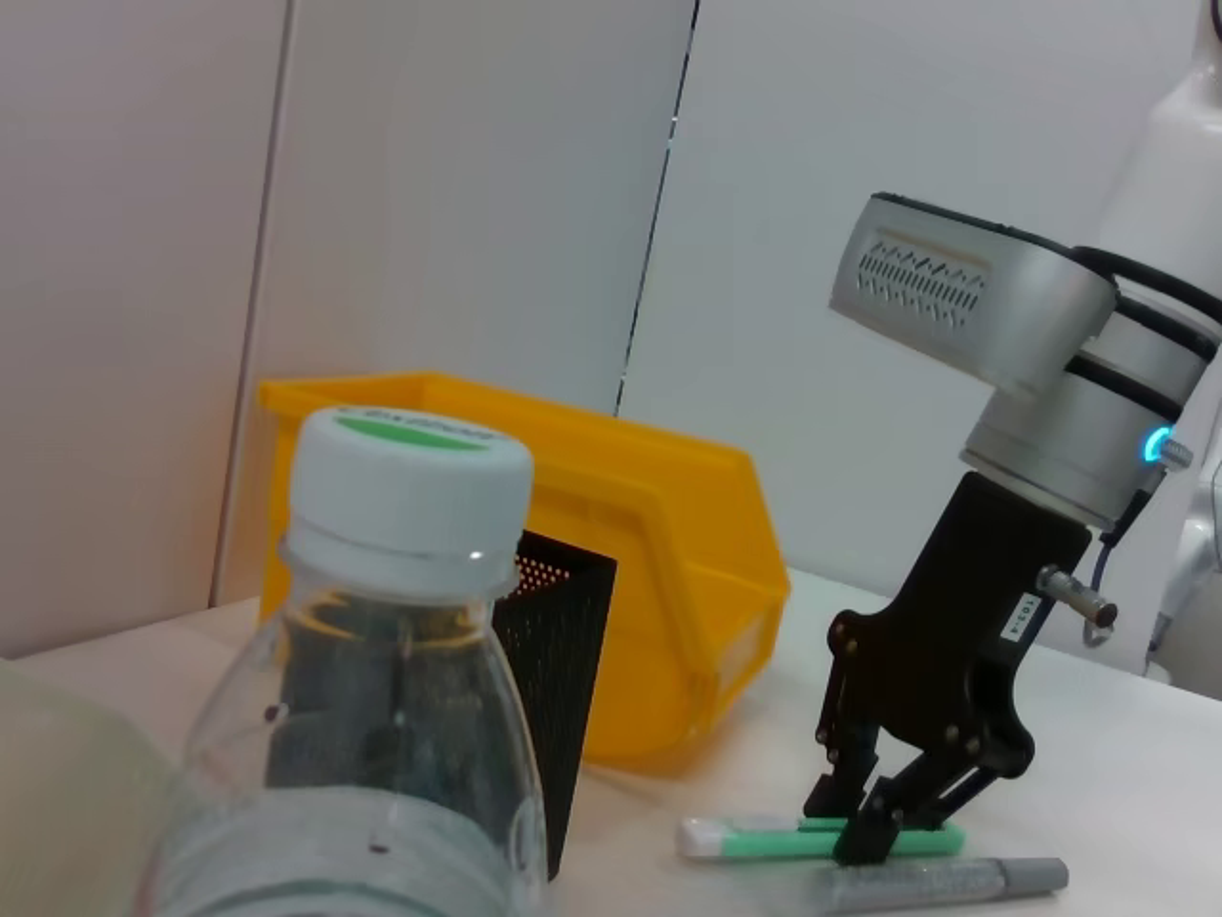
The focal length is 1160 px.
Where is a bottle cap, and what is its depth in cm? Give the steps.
Location: (409, 501)
Endpoints: (291, 487), (524, 520)
Span in the image = sqrt((524 - 291)^2 + (520 - 487)^2) = 235 px
Physical span: about 3.0 cm
Depth = focal length * physical span / span in the image = 1160 * 3.0 / 235 = 14.8 cm
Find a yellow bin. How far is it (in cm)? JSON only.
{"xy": [663, 660], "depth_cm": 44.2}
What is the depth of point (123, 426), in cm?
48.7
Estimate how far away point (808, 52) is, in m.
0.826
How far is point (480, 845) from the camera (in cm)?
15.3
